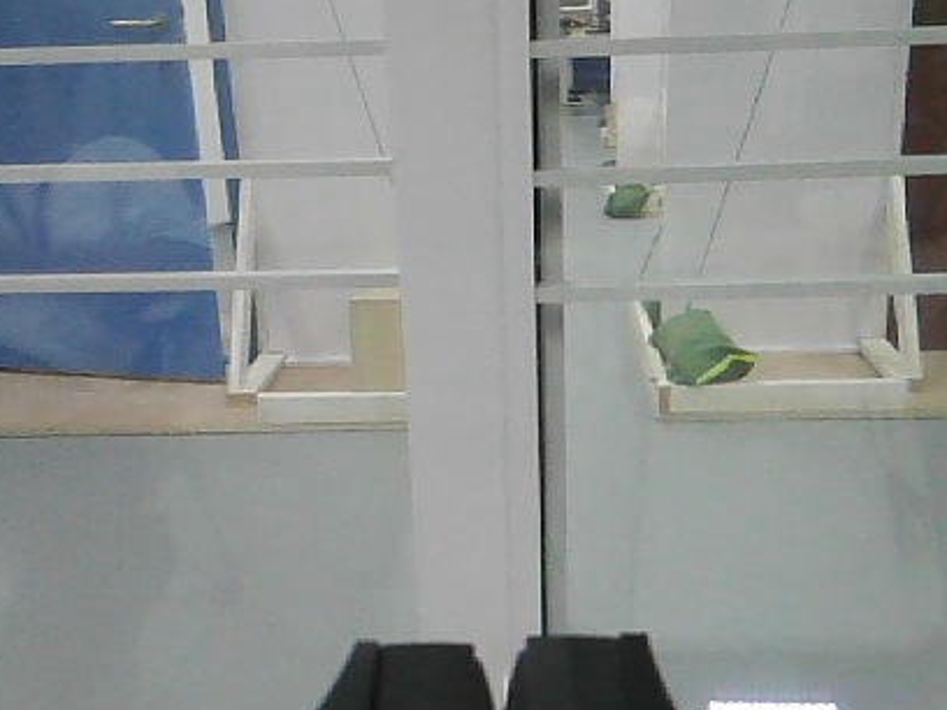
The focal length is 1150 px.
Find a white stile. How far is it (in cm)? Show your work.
Position in the image: (458, 270)
Edges: (403, 301), (533, 297)
Apparent span = √((533 − 403)² + (301 − 297)²) = 130 px
Real span ≈ 7.4 cm
Distance from the camera = focal length × real span / apparent span = 1150 × 7.4 / 130 = 65.5 cm
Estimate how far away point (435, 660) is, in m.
0.112
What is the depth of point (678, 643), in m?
0.738
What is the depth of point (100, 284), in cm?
68.2
